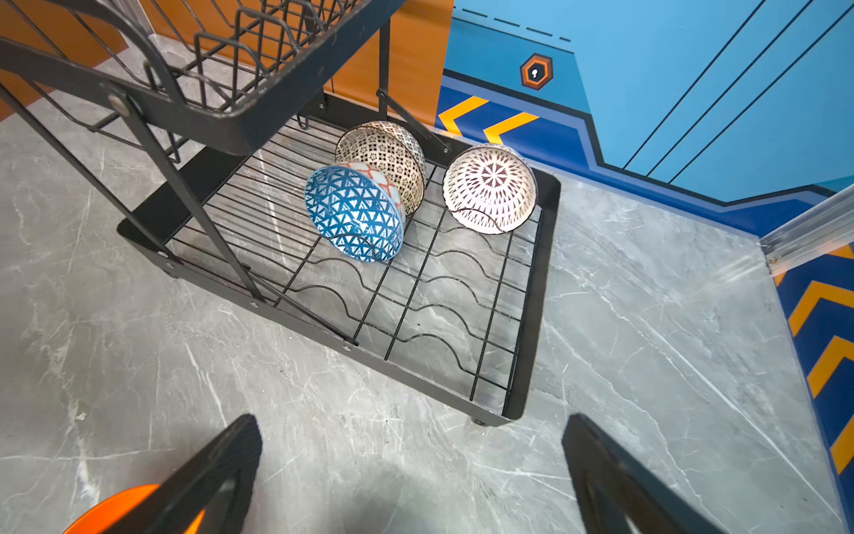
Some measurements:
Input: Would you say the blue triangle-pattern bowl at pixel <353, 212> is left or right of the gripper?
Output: left
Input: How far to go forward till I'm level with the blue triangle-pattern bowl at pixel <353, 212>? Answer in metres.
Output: 0.238
